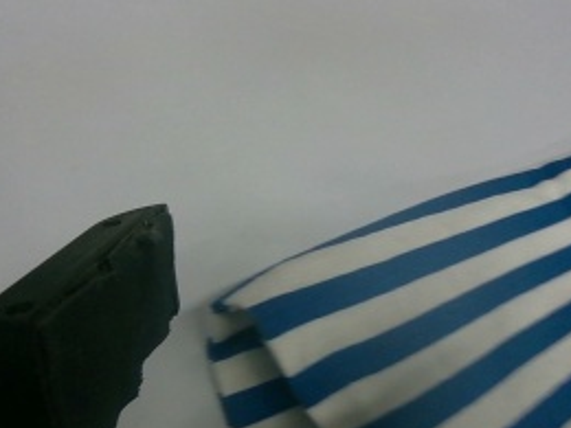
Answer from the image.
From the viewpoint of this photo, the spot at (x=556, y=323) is 146 millimeters away.
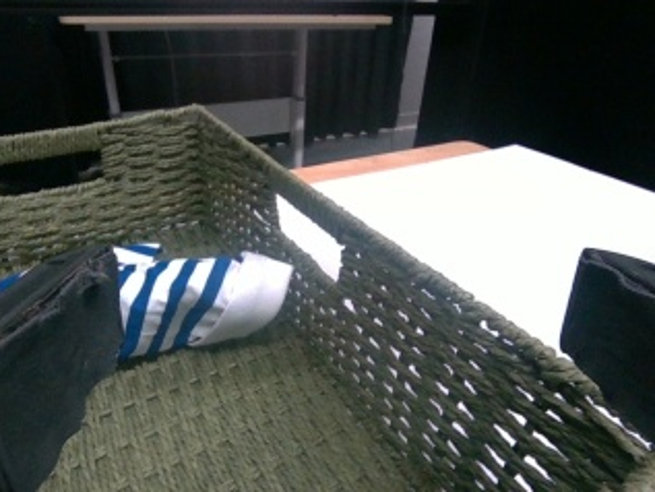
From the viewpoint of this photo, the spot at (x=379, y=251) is 204 millimeters away.
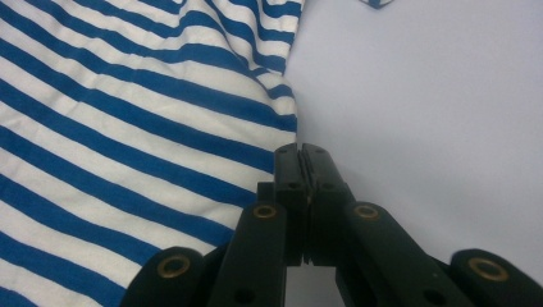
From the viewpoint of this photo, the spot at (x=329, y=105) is 158 millimeters away.
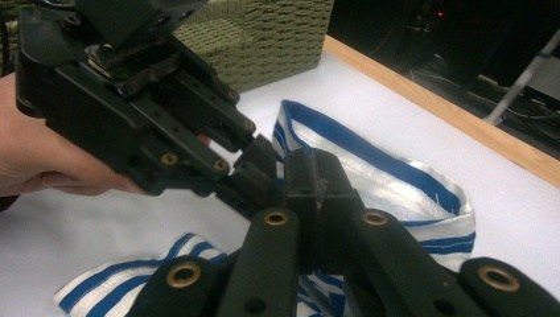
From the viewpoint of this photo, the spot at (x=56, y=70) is 86 millimeters away.
